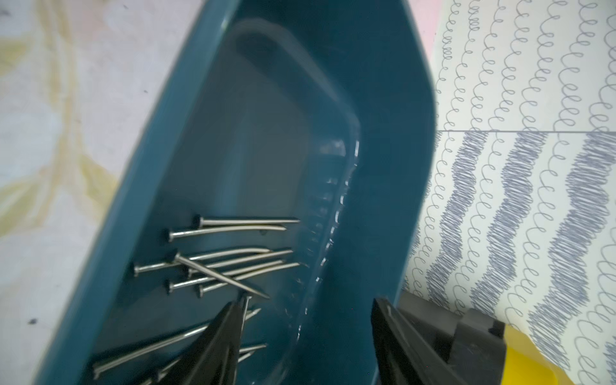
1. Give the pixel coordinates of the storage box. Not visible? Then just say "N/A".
x=383, y=133
